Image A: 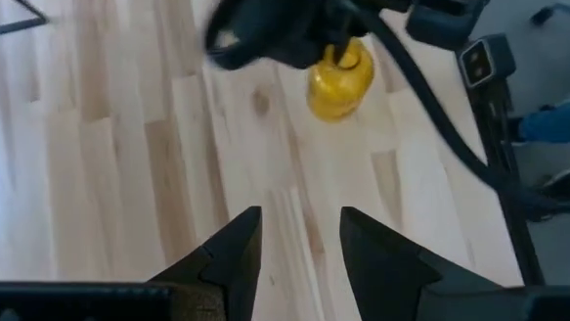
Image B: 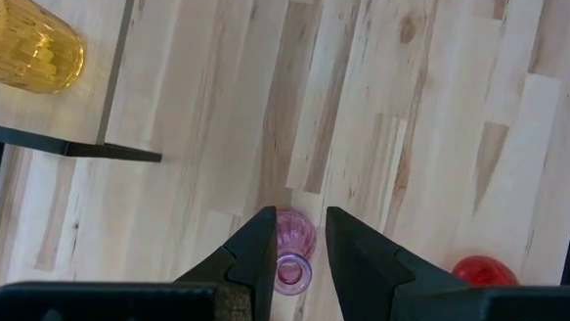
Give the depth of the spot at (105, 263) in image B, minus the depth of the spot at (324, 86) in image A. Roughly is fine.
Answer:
11 cm
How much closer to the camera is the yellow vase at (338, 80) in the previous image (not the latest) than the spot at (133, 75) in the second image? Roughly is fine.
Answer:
12 cm
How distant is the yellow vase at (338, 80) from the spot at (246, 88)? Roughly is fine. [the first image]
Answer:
16 cm
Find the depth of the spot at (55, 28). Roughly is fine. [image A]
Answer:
43 cm
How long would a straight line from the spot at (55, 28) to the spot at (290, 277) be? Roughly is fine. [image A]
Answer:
46 cm
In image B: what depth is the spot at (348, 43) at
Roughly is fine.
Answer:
40 cm
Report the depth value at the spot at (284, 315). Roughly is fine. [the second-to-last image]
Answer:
36 cm
